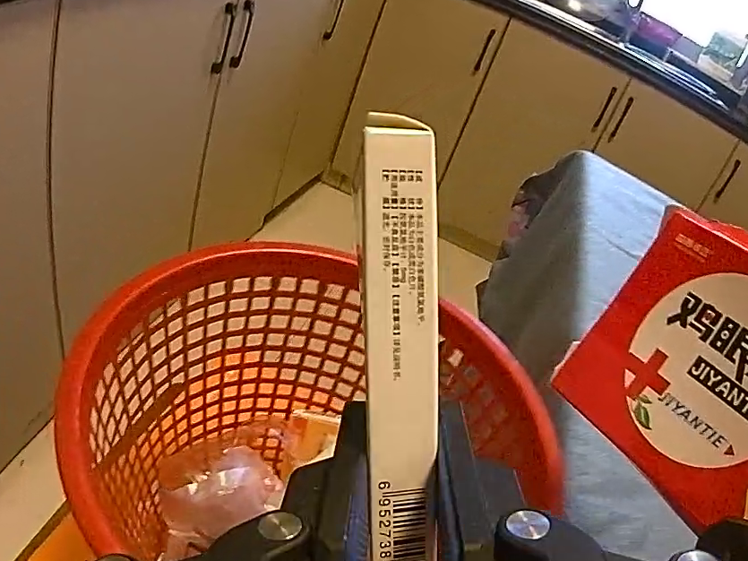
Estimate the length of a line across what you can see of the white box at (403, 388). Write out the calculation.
True span ≈ 1.4 cm
Edge pixels: (366, 390), (439, 388)
Apparent span = √((439 - 366)² + (390 - 388)²) = 73 px
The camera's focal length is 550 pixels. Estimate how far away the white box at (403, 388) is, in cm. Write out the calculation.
Distance from the camera = focal length · true span / apparent span = 550 · 1.4 / 73 = 10.5 cm
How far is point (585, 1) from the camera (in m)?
1.738
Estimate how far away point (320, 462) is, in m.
0.098
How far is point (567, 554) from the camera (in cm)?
7.2
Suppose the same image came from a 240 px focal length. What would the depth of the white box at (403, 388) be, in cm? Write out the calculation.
Distance from the camera = focal length · true span / apparent span = 240 · 1.4 / 73 = 4.6 cm
